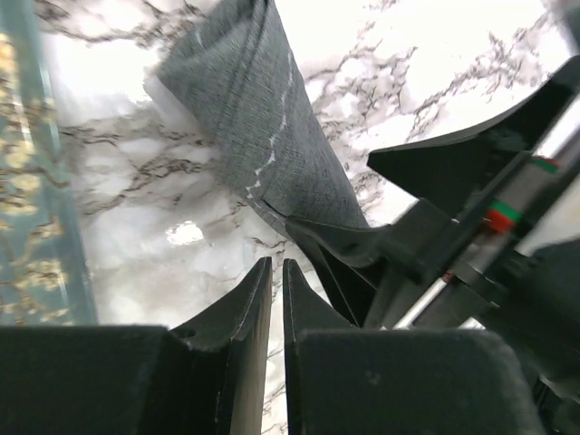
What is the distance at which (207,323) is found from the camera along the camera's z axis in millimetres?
81

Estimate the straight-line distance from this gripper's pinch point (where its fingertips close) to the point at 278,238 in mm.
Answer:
108

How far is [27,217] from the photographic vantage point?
0.17 m

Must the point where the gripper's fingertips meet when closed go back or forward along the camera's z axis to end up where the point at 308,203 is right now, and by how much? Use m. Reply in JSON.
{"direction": "forward", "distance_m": 0.060}

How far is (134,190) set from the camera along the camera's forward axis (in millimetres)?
196

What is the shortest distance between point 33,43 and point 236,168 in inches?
3.94

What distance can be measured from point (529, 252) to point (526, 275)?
18 millimetres

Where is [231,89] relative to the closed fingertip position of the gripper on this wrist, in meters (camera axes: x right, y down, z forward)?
(-0.023, -0.082, 0.020)

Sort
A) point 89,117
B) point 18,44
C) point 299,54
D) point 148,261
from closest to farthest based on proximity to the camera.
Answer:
point 18,44 < point 89,117 < point 148,261 < point 299,54

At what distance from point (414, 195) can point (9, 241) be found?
0.22 m

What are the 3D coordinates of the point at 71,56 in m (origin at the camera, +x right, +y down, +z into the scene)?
(-0.106, -0.079, 0.168)

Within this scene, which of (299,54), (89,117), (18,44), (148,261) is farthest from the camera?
(299,54)

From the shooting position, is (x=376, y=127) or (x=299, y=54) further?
(x=376, y=127)

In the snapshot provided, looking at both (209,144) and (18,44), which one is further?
(209,144)

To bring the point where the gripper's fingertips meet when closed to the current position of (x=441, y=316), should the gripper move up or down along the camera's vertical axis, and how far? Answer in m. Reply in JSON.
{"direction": "down", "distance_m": 0.018}

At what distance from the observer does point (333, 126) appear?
0.26m

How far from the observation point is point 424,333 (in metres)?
0.03

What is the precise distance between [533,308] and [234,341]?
0.10m

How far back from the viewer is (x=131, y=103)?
18.6 centimetres

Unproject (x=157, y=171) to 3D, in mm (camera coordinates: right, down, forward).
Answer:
(-77, -28, 201)

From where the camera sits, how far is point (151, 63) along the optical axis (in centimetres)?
18.8

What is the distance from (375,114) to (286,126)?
0.12 metres

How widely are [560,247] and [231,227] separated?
6.90 inches

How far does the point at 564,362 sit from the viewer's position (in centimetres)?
11.4

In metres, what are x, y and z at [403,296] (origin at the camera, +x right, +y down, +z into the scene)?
(0.032, 0.022, 0.103)

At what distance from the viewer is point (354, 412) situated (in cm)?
2.9

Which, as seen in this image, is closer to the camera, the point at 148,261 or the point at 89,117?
the point at 89,117
